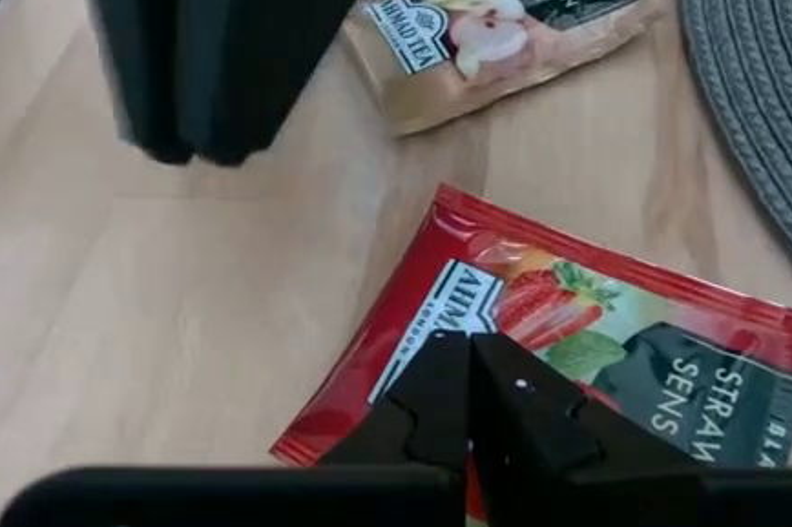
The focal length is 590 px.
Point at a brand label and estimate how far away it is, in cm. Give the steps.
Location: (411, 20)
Opposite edges: (391, 43), (441, 9)
Size in pixels = √((441 - 391)² + (43 - 9)²) = 60 px
True size ≈ 1.5 cm
Depth = focal length × true size / size in pixels = 590 × 1.5 / 60 = 14.8 cm
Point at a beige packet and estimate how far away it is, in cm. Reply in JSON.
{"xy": [508, 6], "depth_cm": 14.7}
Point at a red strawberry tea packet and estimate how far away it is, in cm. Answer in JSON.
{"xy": [694, 356], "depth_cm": 10.0}
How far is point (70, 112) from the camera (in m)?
0.160
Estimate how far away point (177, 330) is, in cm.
12.0
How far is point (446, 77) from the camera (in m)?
0.141
